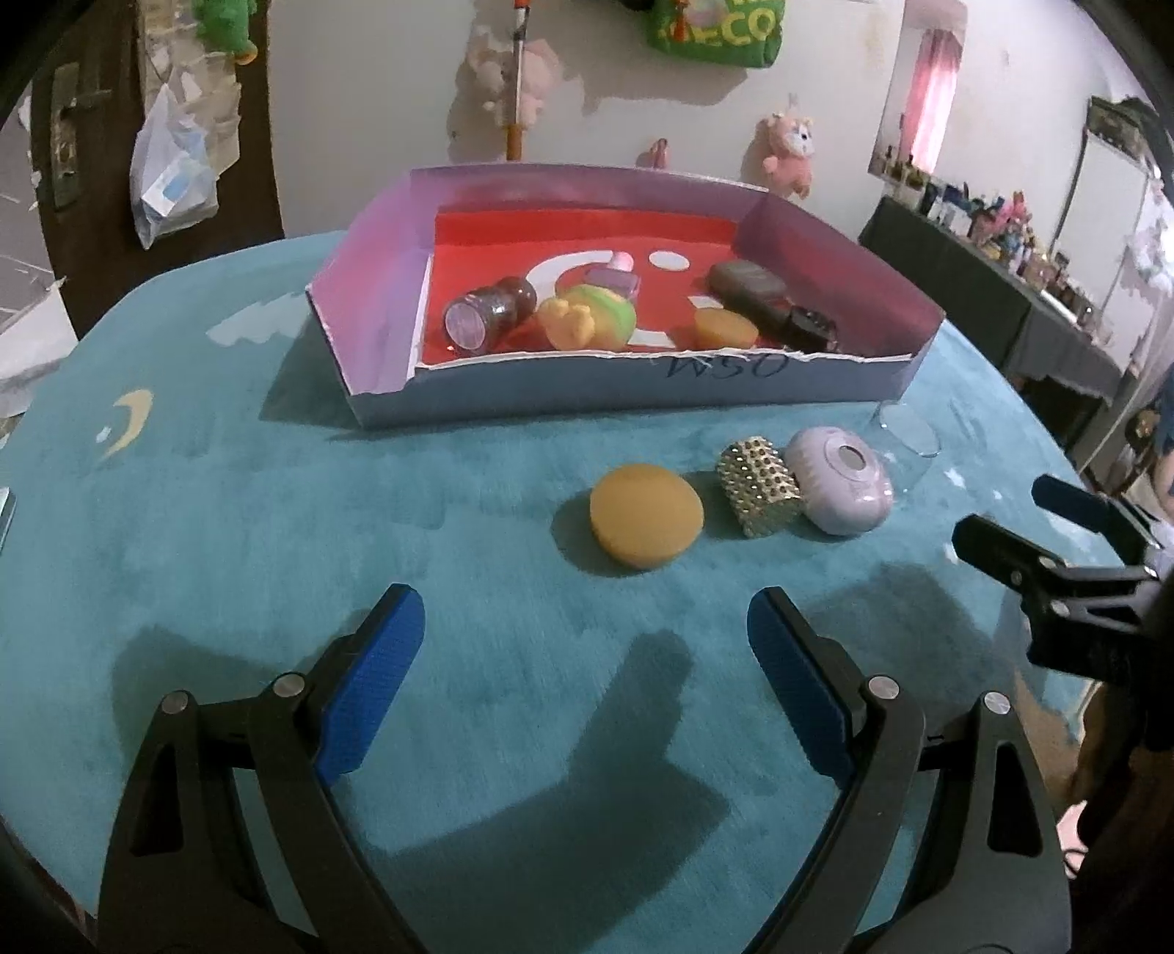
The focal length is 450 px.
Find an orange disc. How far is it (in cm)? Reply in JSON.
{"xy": [646, 516], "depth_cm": 14.5}
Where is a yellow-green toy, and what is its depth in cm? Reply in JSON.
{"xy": [588, 316], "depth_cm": 19.3}
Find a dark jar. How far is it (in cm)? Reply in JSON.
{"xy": [489, 316], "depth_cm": 20.3}
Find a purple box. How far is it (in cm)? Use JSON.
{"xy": [382, 323], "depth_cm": 21.4}
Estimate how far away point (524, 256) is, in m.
0.308
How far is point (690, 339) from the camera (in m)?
0.252
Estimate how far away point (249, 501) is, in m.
0.149
